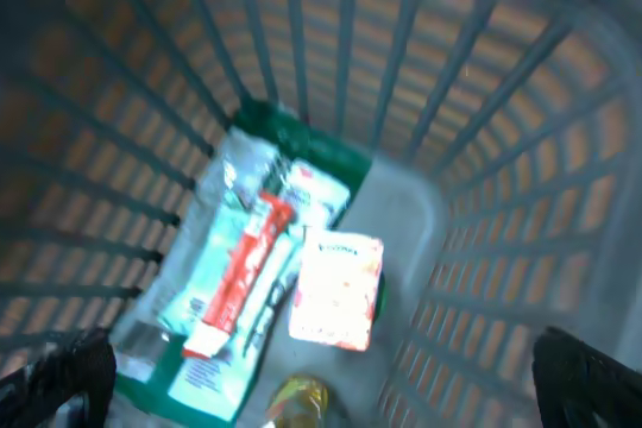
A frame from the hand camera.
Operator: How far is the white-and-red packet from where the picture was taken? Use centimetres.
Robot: Roughly 24.7 centimetres from the viewpoint.
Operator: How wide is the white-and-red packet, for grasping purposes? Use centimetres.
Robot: Roughly 5.1 centimetres.
